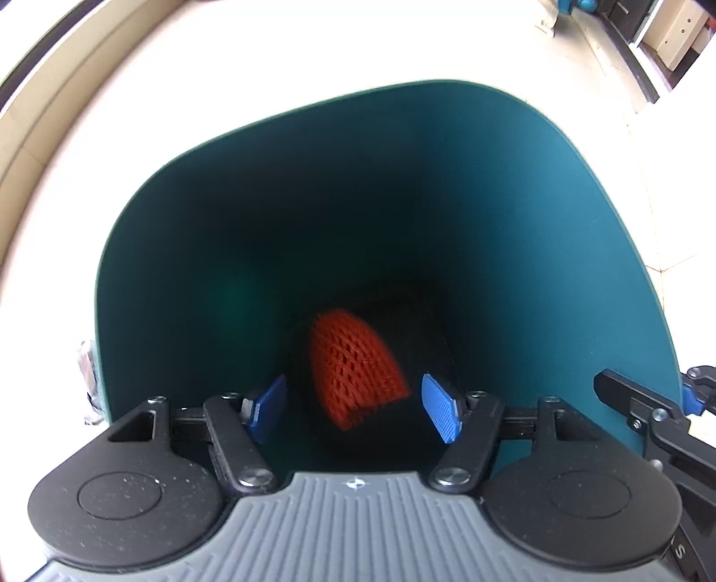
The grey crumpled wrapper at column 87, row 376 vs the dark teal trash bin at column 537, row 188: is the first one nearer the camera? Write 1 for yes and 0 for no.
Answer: 0
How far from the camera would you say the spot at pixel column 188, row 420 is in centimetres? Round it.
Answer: The scene depth at the spot at pixel column 188, row 420 is 9 centimeters.
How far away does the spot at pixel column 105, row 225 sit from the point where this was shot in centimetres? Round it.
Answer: Looking through the camera, the spot at pixel column 105, row 225 is about 45 centimeters away.
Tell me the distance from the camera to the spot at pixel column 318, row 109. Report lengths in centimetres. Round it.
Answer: Along the camera's viewing axis, the spot at pixel column 318, row 109 is 13 centimeters out.
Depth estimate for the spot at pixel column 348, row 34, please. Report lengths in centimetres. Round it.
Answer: From where the picture was taken, the spot at pixel column 348, row 34 is about 57 centimeters away.
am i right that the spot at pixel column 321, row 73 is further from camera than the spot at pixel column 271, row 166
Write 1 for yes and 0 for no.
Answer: 1
